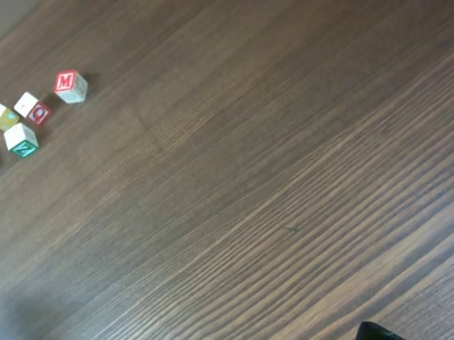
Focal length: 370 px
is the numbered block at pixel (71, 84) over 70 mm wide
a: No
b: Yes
a
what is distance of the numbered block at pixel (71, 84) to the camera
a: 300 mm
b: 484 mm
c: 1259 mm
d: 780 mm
b
